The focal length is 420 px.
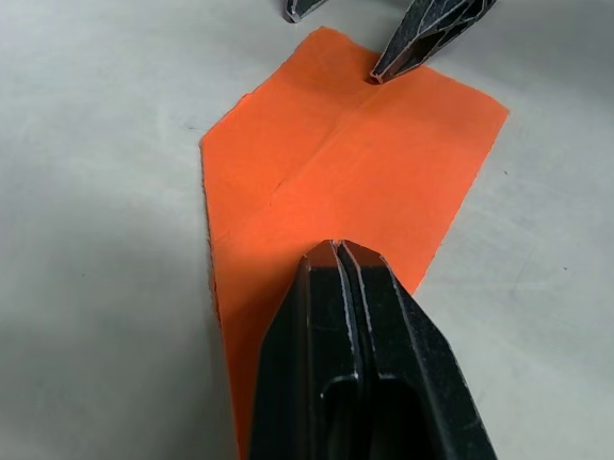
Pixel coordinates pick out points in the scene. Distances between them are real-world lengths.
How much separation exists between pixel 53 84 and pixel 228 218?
7.4 cm

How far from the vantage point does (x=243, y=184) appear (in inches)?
4.30

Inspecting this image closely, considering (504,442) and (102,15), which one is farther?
(102,15)

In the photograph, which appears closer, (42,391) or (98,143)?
(42,391)

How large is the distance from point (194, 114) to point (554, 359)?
0.378 feet

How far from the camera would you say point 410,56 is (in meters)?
0.14

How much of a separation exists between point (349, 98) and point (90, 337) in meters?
0.10

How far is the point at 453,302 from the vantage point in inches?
4.05

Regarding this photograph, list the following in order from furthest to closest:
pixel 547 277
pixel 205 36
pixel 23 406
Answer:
pixel 205 36, pixel 547 277, pixel 23 406

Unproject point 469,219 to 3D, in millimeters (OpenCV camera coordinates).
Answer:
(44, -3, 115)

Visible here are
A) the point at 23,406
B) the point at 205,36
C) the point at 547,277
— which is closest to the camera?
the point at 23,406

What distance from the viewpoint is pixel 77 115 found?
121mm

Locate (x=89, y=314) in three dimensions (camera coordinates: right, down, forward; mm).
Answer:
(-49, 19, 94)

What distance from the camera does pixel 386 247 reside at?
108 millimetres

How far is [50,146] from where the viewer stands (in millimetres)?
115

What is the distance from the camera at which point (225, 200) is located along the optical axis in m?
0.11

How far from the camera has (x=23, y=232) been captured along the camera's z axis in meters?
0.10

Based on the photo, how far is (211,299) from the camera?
97mm

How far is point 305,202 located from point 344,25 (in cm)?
8.0

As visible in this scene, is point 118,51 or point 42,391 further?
point 118,51

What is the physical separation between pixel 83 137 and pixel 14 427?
74 mm

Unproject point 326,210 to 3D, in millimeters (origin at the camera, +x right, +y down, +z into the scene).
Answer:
(5, -5, 109)

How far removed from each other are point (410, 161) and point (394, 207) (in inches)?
0.67
